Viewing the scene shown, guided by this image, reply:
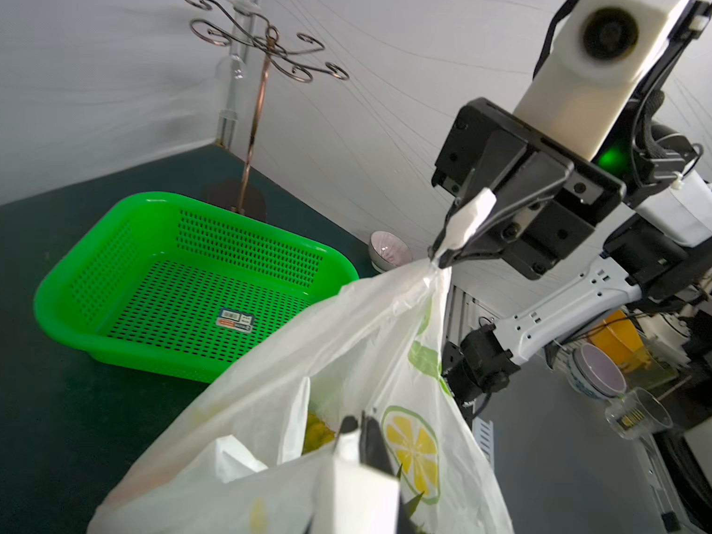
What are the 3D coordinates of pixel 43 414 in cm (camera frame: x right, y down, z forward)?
(-33.1, 14.6, 33.8)

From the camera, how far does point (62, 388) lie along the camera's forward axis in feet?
1.179

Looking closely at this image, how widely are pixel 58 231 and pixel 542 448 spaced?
2.926ft

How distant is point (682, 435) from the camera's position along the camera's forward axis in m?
1.012

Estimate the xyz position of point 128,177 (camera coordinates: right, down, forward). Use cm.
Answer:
(-44.7, -16.6, 61.9)

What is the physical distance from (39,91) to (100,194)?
0.158 metres

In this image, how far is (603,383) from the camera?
0.686 m

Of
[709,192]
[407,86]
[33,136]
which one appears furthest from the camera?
[407,86]

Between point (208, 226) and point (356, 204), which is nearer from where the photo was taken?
point (208, 226)

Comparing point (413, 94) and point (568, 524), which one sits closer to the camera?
point (568, 524)

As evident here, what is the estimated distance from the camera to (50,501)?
30.1 cm

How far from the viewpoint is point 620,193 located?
0.549ft

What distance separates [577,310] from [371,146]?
516mm

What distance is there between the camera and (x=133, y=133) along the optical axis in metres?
0.633

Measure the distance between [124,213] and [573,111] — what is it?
1.689ft

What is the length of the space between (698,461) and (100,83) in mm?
1737

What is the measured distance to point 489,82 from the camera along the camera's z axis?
603mm

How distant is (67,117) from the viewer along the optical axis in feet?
1.674

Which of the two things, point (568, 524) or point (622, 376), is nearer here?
point (568, 524)

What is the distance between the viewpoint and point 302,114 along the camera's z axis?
2.453ft

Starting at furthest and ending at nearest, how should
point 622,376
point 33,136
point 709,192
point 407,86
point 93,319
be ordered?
point 622,376 → point 407,86 → point 33,136 → point 93,319 → point 709,192

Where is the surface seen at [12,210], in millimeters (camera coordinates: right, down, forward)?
(-517, -80, 475)

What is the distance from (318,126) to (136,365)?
58.7cm
